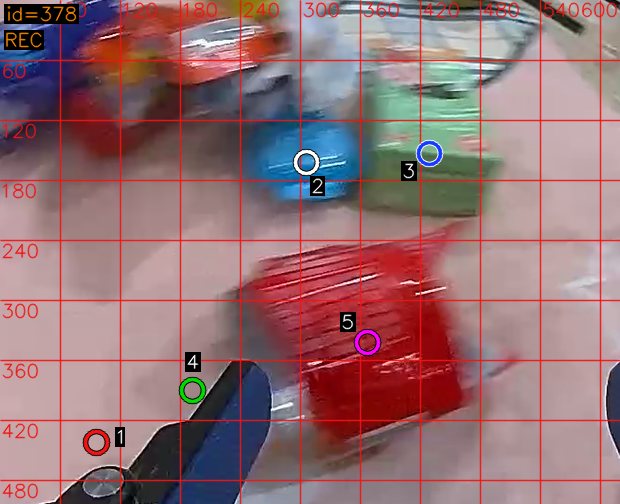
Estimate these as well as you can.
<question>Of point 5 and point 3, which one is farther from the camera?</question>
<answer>point 3</answer>
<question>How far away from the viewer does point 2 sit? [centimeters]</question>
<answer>22.4 cm</answer>
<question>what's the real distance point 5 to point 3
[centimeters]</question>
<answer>9.8 cm</answer>
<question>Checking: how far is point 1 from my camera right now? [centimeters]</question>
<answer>15.7 cm</answer>
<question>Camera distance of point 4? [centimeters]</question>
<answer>17.2 cm</answer>
